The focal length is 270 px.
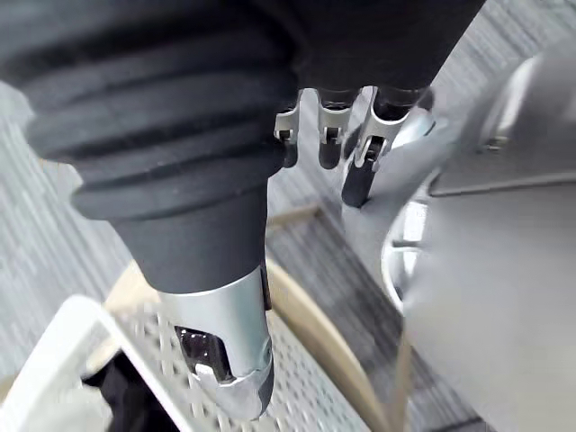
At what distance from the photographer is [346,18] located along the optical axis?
0.062m

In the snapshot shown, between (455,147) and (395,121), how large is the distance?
30 millimetres

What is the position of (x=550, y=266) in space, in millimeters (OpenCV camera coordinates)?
(61, 9, 61)

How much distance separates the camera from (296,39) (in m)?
0.060

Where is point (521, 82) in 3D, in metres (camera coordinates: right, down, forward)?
(0.070, -0.041, 0.079)

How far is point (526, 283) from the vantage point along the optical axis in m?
0.054

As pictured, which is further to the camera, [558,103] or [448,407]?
[448,407]

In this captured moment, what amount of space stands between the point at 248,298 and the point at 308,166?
620 millimetres

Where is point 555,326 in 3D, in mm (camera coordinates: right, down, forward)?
(48, 18, 47)

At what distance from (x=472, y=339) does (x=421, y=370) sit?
2.174 feet

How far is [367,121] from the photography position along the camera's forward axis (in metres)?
0.134

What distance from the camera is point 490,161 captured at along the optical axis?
80 mm

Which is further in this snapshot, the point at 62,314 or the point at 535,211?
the point at 62,314

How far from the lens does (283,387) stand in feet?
0.744

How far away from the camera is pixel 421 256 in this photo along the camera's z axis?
0.099 m

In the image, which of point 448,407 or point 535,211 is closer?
point 535,211

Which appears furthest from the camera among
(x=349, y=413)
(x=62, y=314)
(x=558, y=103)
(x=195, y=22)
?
(x=349, y=413)

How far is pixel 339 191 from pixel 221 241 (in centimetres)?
60.0

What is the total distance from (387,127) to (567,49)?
0.185ft

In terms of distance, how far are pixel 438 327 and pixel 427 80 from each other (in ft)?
0.243

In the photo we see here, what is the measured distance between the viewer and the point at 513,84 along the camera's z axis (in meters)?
0.080

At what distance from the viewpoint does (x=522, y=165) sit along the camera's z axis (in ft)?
0.233

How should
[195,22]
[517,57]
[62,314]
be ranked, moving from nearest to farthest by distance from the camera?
1. [195,22]
2. [62,314]
3. [517,57]
